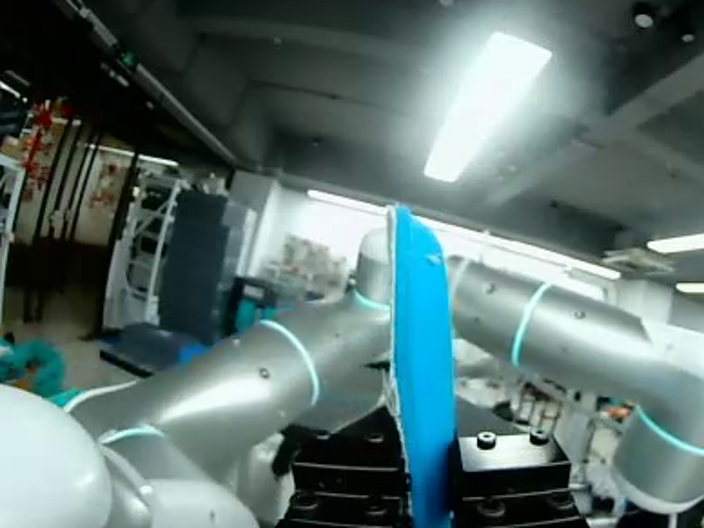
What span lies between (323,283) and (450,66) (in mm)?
3136

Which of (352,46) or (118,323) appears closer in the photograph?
(352,46)

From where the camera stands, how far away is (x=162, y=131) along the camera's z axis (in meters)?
4.182

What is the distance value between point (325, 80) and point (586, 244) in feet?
12.314

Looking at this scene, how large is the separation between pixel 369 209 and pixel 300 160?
1.142 metres

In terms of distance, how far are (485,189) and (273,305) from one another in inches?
123.21

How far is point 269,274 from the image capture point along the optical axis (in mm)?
4983

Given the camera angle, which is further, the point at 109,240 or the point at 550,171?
the point at 109,240

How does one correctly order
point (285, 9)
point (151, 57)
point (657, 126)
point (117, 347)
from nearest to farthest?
1. point (117, 347)
2. point (657, 126)
3. point (285, 9)
4. point (151, 57)

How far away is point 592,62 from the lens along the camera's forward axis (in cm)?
184.4

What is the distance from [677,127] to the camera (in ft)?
6.385

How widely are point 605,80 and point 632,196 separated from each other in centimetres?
169.8

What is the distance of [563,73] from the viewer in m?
2.073

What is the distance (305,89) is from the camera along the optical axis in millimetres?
3466

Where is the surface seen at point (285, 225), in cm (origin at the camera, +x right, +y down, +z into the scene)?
(-89.8, -50.3, 509.9)

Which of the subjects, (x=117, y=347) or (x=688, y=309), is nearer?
(x=117, y=347)

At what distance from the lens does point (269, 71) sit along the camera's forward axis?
335.7 centimetres

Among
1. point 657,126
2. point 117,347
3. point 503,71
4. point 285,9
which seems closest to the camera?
point 117,347

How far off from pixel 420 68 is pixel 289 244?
3005mm

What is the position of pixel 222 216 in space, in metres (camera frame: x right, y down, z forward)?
(-0.647, -0.226, 1.812)

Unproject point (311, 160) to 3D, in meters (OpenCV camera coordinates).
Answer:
(-0.570, -1.352, 4.949)

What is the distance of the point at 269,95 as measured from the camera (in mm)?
3808

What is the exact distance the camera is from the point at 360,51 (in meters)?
2.560
